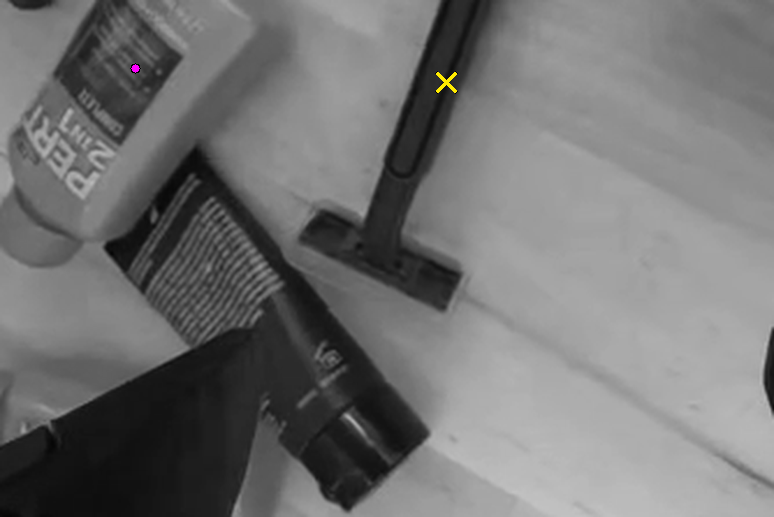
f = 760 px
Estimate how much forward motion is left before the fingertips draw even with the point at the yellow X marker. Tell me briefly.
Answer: About 2.6in, forward only.
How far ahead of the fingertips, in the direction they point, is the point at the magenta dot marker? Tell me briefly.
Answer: About 2.8in along the axis.
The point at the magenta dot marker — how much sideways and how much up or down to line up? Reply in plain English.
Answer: Needs 3.2in left and 1.3in up to point at the point at the magenta dot marker.
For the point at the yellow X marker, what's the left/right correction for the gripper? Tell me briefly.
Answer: Maybe 0.5in left.
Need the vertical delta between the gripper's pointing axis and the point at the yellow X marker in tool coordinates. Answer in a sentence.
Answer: I'd say 1.2in up.
